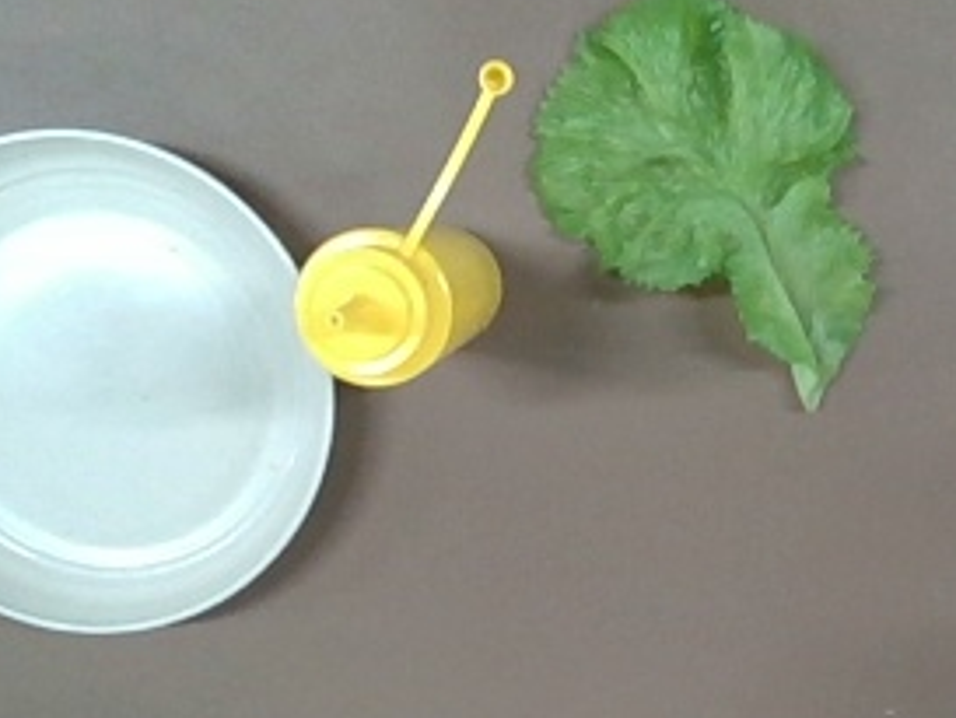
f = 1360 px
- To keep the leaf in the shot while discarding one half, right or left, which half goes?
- left
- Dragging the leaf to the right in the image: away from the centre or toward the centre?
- away from the centre
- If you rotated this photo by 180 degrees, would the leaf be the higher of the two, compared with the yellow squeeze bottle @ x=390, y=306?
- no
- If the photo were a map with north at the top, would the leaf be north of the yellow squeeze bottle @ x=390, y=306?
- yes
